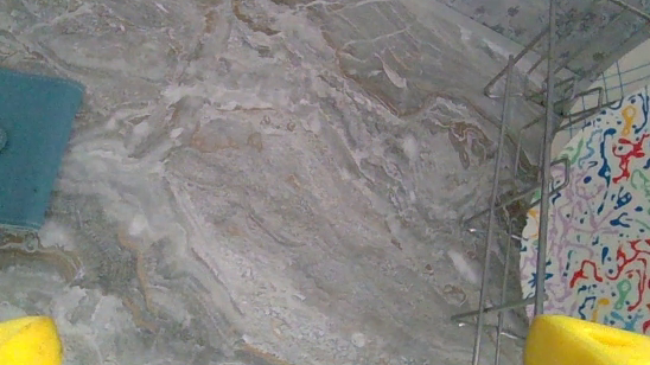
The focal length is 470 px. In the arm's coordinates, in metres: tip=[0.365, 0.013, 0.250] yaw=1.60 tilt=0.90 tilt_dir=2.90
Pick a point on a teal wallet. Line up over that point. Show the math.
Teal wallet: at (7, 149)
Going straight down, the gripper lands at: (178, 362)
Gap right in the image: about -0.119 m
Gap up in the image: about 0.124 m
Image right, in the arm's axes = (cos(yaw), sin(yaw)) = (cos(1.60), sin(1.60)) = (-0.029, 1.000)
Image up, in the arm's axes = (-sin(yaw), cos(yaw)) = (-1.000, -0.029)
Move = gap right * image right + gap up * image up = -0.119 * (-0.029, 1.000) + 0.124 * (-1.000, -0.029) = (-0.121, -0.123) m
Target = tip + move = (0.365, 0.013) + (-0.121, -0.123) = (0.244, -0.110) m
Length of the move = sqrt((-0.121)^2 + (-0.123)^2) = 0.173 m
Already lined up (within 0.02 m)? 0.173 >= 0.02, so no
